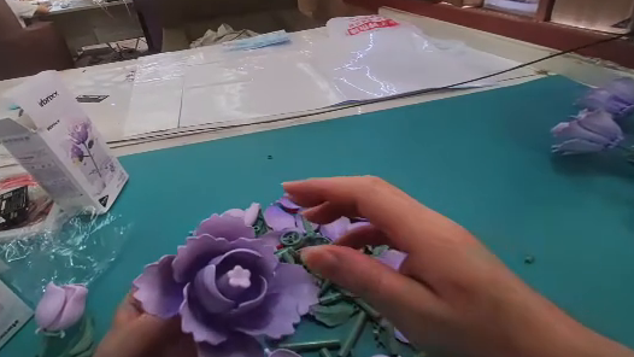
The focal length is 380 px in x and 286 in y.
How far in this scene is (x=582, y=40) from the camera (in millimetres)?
750

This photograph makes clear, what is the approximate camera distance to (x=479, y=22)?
95.1 cm

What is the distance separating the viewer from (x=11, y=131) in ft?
1.16

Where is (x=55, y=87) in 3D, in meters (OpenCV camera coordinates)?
(-0.307, -0.132, 0.382)

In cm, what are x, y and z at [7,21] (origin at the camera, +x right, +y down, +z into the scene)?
(-235.0, -151.4, 221.6)

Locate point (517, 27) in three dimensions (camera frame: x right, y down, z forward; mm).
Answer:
(448, -445, 870)

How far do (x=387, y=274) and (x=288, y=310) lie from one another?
67 mm

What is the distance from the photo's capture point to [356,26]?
3.446ft

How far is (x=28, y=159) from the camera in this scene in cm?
39.1

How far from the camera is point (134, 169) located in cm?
56.8

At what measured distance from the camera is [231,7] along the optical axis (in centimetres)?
159.0

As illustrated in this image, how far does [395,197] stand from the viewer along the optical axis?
214 mm

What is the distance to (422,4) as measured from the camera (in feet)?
3.50
